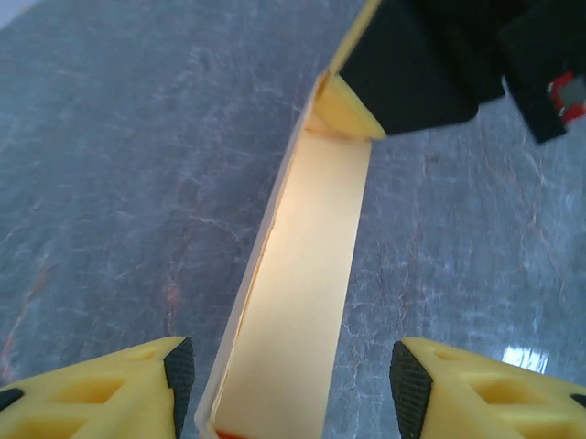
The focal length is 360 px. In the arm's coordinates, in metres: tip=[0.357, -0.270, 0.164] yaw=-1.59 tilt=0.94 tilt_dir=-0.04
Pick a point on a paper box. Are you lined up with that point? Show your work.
Paper box: pixel (303, 303)
Going straight down, the gripper lands at: (291, 369)
Gap right in the image ≈ 0.006 m
Gap up in the image ≈ 0.024 m
Image right, in the arm's axes = (cos(yaw), sin(yaw)) = (cos(-1.59), sin(-1.59)) = (-0.019, -1.000)
Image up, in the arm's axes = (-sin(yaw), cos(yaw)) = (1.000, -0.019)
Move = gap right × image right + gap up × image up = 0.006 × (-0.019, -1.000) + 0.024 × (1.000, -0.019) = (0.024, -0.006) m
Target = tip + move = (0.357, -0.270) + (0.024, -0.006) = (0.381, -0.276) m
Length of the move = √(0.024² + (-0.006)²) = 0.025 m
Lined up (within 0.02 m)? 0.025 ≥ 0.02, so no
